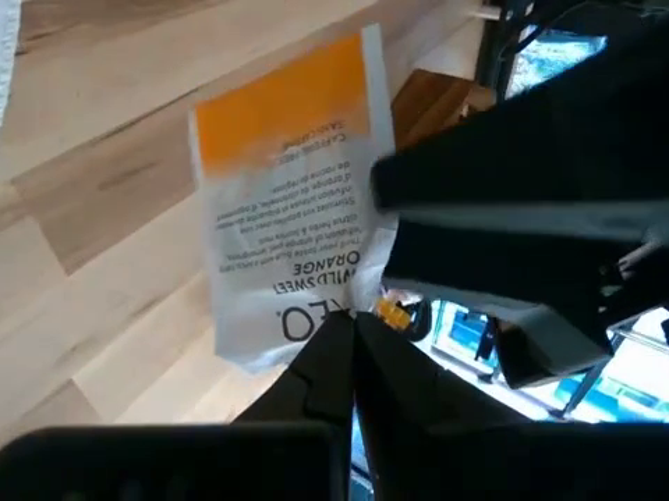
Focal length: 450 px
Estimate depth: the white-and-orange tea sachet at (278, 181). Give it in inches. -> Roughly 4.6 inches.
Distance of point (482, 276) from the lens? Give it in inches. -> Roughly 4.8 inches.
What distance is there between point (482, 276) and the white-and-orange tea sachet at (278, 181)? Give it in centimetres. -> Roughly 6.0 centimetres.
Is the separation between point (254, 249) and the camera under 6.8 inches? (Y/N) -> Y.
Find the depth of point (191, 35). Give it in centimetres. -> Roughly 17.3 centimetres.
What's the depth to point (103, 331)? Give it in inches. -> Roughly 7.5 inches.
